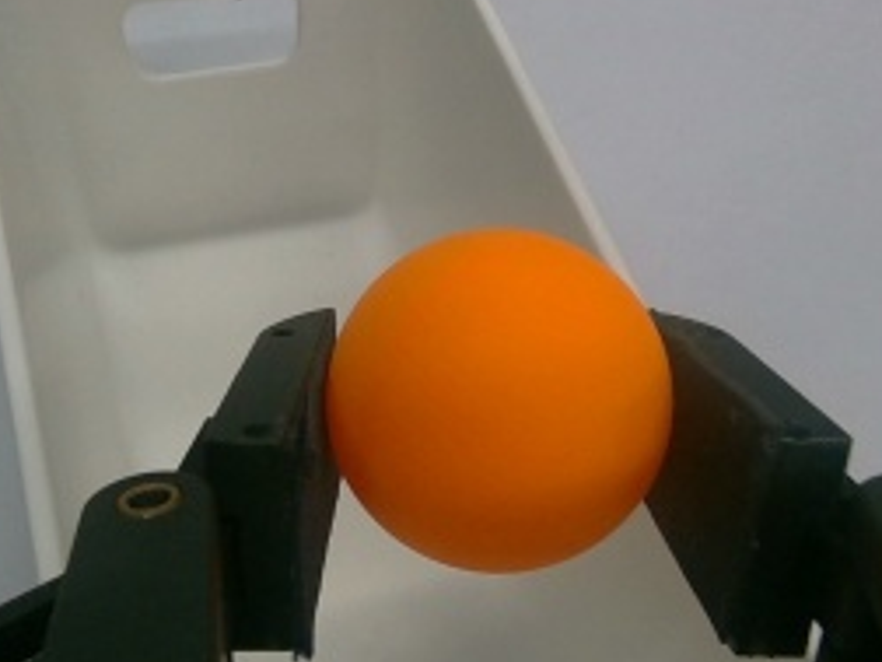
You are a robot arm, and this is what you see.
If I'm looking through this camera, how far away is the orange ball located at 498,376? Give it in centimeters.
The orange ball located at 498,376 sits about 8.1 centimeters away.
How wide does the hand have to open to take the orange ball located at 498,376? Give it in centimeters.
Around 4.0 centimeters, I'd say.
